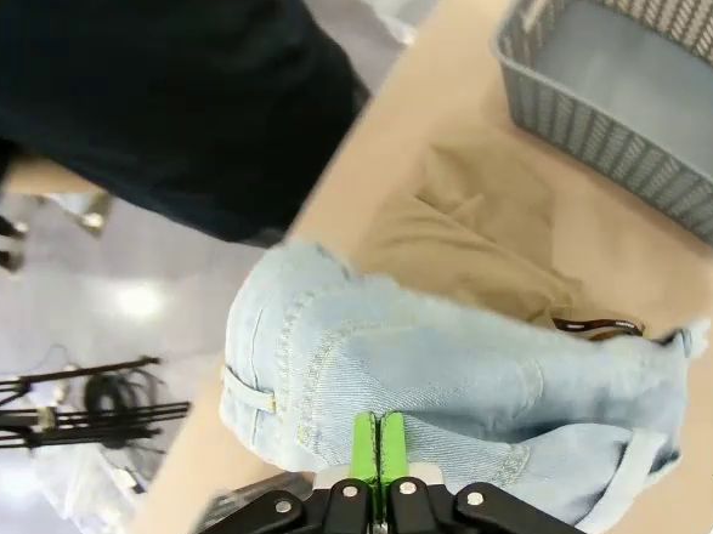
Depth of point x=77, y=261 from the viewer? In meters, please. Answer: 1.619 m, roughly.
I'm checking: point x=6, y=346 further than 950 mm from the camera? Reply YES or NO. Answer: YES
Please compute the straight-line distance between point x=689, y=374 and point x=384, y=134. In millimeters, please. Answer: About 410 mm, straight-line.
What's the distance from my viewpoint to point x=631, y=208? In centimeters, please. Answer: Close to 38.1 cm.
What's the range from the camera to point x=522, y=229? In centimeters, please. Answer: About 39.2 cm.
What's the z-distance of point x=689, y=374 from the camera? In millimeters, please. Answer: Roughly 348 mm.
